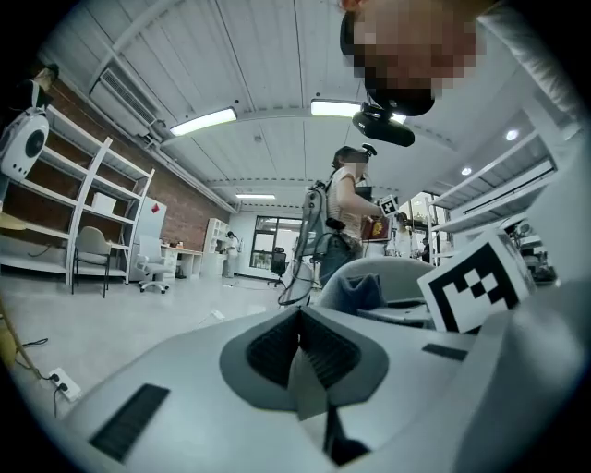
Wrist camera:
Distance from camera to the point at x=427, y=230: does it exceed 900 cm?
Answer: no
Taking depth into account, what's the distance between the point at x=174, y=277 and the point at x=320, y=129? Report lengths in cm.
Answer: Somewhere around 417 cm.
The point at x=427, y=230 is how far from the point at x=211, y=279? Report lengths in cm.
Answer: Close to 881 cm.
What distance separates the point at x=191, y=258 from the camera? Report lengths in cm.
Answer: Maybe 321 cm.
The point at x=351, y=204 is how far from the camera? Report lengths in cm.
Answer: Close to 58 cm.
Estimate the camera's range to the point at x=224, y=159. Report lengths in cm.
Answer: Depth: 283 cm.
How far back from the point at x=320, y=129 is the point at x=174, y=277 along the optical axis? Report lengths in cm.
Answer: It's 52 cm deeper.
